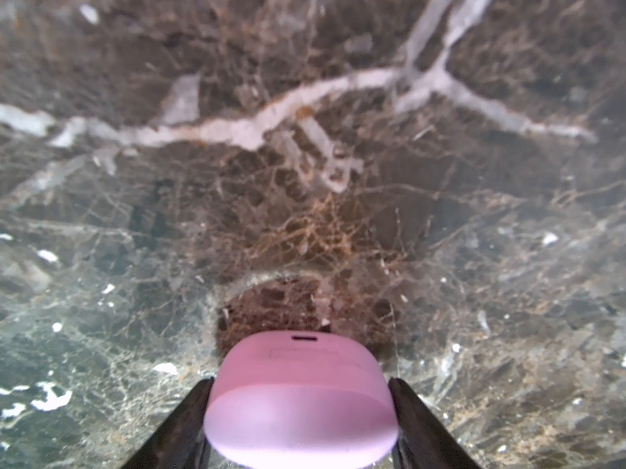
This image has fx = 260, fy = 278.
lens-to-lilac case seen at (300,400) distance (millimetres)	72
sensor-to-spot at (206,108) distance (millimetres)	66
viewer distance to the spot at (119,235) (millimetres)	78
